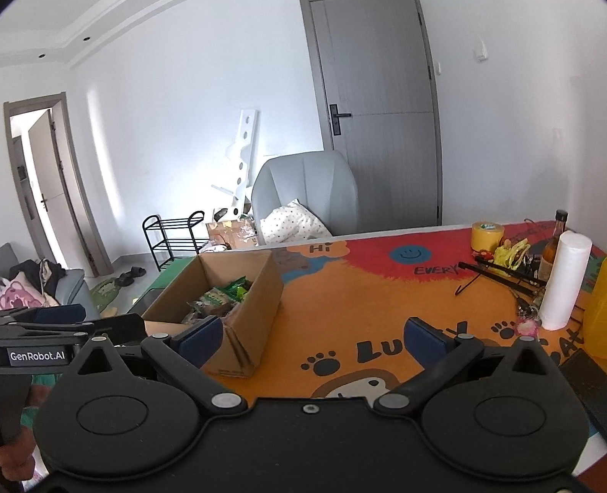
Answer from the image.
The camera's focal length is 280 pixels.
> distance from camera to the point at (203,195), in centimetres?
232 cm
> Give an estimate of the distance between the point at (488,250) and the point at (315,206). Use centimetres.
87 cm
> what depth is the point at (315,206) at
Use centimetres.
131 cm
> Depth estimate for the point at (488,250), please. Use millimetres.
540 mm
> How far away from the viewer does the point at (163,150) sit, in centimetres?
220 cm
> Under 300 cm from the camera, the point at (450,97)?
yes
